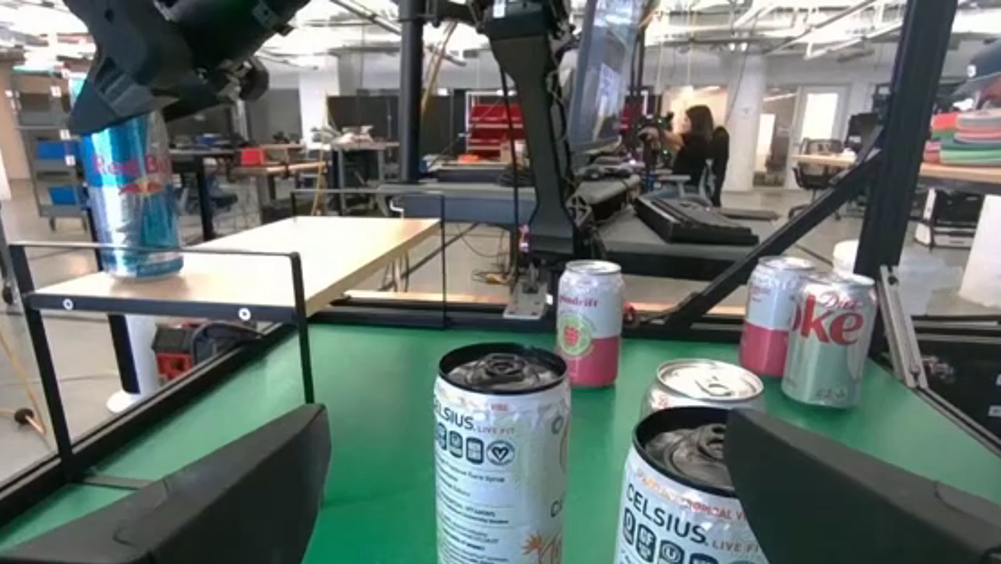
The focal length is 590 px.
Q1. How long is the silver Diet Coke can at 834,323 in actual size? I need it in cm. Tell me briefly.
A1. End to end, the silver Diet Coke can at 834,323 spans about 12.7 centimeters.

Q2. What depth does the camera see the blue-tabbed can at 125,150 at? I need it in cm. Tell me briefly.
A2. The depth of the blue-tabbed can at 125,150 is 39.8 centimeters.

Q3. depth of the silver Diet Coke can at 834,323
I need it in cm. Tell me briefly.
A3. The distance from the camera to the silver Diet Coke can at 834,323 is 54.0 centimeters.

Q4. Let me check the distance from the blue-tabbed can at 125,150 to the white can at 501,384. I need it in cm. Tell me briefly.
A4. The blue-tabbed can at 125,150 and the white can at 501,384 are 33.9 centimeters apart.

